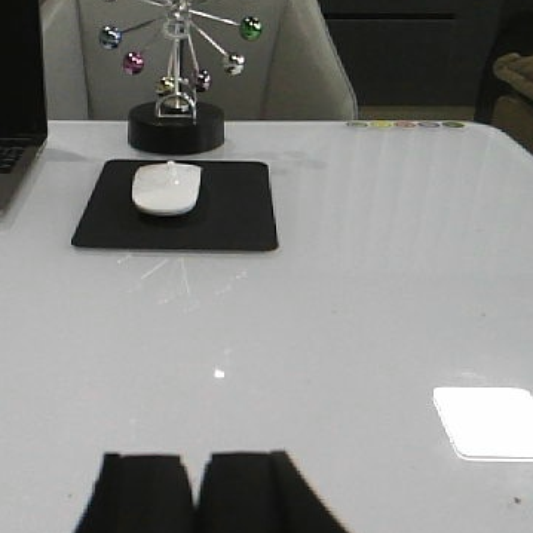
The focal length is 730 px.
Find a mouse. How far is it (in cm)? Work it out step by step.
Position in the image: (164, 186)
Endpoints: (132, 183), (198, 192)
Size in pixels = sqrt((198 - 132)**2 + (192 - 183)**2) = 67 px
Real size ~ 5.8 cm
Distance = focal length * real size / size in pixels = 730 * 5.8 / 67 = 63.2 cm
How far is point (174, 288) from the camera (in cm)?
51.7
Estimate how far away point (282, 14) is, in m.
0.961
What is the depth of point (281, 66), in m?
0.968
